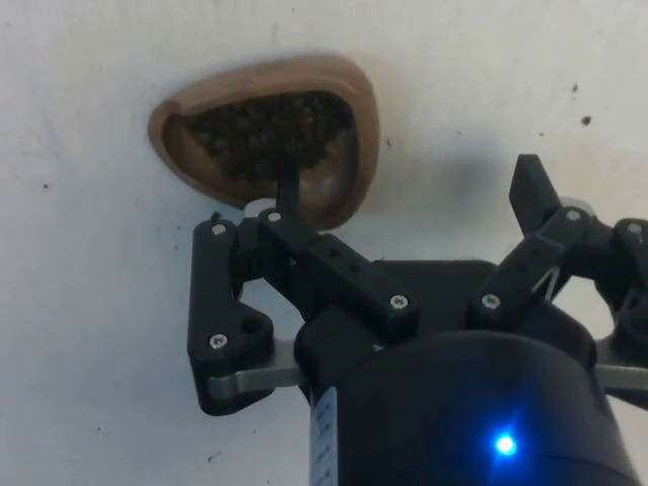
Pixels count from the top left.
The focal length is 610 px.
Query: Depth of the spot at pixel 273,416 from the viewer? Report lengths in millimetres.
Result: 394 millimetres
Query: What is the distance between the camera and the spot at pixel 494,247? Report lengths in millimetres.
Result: 306 millimetres
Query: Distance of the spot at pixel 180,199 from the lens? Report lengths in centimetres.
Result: 29.6 centimetres
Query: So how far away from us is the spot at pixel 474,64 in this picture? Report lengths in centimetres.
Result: 25.1 centimetres
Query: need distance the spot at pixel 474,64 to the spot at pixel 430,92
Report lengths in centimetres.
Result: 2.0 centimetres
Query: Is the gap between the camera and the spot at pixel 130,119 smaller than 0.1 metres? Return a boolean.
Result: false
